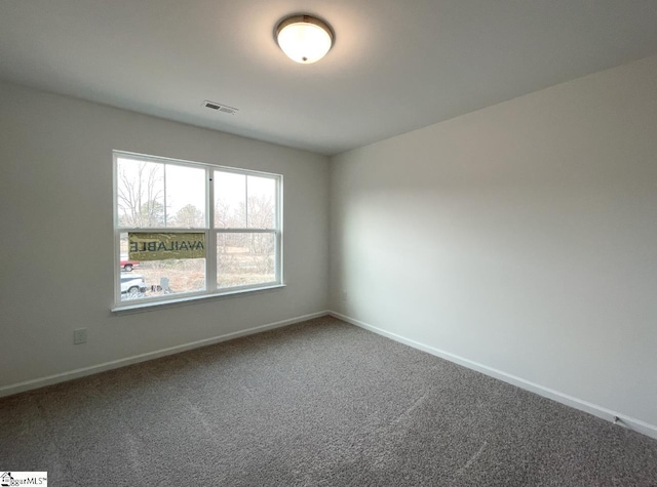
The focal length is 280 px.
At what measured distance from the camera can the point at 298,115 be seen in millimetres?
2793

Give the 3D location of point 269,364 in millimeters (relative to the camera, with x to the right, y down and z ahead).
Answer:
(-595, 1221, 2785)

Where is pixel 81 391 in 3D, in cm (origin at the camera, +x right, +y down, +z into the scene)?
(-205, 123, 229)

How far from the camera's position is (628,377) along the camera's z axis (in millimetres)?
1934

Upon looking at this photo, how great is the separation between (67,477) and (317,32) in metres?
2.80

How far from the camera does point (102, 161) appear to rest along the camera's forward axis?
259 cm

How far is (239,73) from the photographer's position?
2.05 metres

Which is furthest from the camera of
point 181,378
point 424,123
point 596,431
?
point 424,123

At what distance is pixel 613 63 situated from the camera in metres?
1.89

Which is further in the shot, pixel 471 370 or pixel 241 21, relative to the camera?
pixel 471 370

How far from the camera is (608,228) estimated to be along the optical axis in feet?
6.55

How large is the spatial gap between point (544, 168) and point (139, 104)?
3.61m

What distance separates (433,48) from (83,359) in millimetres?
3797

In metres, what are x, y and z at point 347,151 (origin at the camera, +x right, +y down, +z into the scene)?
(0.28, -1.36, 4.05)

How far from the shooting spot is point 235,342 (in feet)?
10.9

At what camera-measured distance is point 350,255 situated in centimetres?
408

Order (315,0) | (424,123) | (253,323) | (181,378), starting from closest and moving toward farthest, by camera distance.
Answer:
1. (315,0)
2. (181,378)
3. (424,123)
4. (253,323)

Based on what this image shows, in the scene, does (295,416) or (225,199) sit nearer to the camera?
(295,416)

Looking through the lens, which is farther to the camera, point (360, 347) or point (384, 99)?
point (360, 347)

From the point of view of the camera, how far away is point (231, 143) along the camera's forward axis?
3.36 metres

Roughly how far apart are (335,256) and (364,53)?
9.55 feet

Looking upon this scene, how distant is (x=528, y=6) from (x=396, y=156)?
200 centimetres

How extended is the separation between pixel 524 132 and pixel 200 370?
12.0 ft
